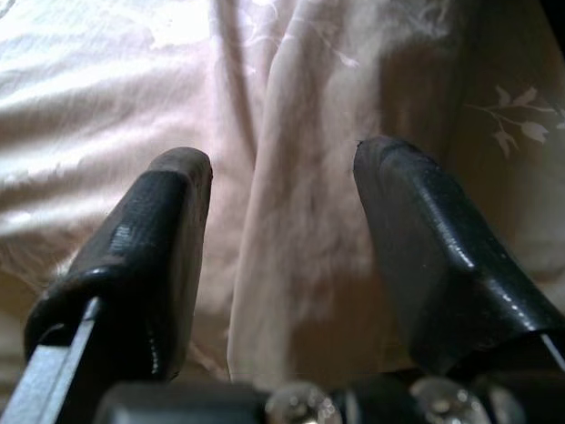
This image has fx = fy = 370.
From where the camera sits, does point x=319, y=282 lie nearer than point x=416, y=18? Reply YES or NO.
YES
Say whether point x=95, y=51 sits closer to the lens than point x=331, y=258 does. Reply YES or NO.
NO
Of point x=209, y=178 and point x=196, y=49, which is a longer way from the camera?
Point x=196, y=49 is the more distant one.
